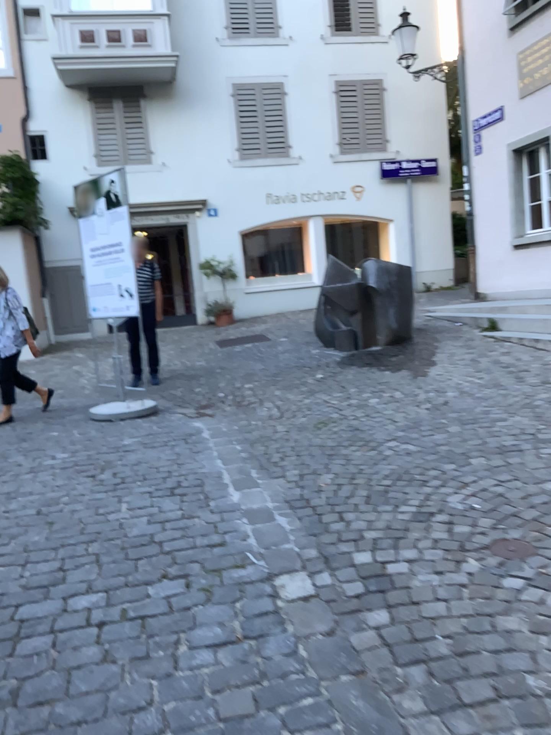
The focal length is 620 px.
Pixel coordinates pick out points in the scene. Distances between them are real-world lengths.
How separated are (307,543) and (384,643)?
83cm

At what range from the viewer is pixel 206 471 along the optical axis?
400cm

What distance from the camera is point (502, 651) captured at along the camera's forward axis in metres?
1.91

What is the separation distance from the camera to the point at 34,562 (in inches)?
112

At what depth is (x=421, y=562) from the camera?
2.50 meters

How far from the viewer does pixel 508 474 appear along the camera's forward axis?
3.33 m

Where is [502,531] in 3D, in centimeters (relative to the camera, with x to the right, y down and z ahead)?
(99, 75, 269)

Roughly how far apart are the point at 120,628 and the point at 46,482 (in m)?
1.97

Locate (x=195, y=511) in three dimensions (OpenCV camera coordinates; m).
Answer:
(-0.43, 0.82, 3.32)

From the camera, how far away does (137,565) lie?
274cm

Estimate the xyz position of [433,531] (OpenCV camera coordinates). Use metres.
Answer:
(0.72, 0.77, 2.77)

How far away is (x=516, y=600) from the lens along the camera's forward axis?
2.16 meters

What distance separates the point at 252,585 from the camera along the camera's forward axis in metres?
2.50

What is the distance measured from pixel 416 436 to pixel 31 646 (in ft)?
9.09

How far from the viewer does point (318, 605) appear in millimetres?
2301

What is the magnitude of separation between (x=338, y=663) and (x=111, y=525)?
163cm

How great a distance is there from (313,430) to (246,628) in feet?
8.40
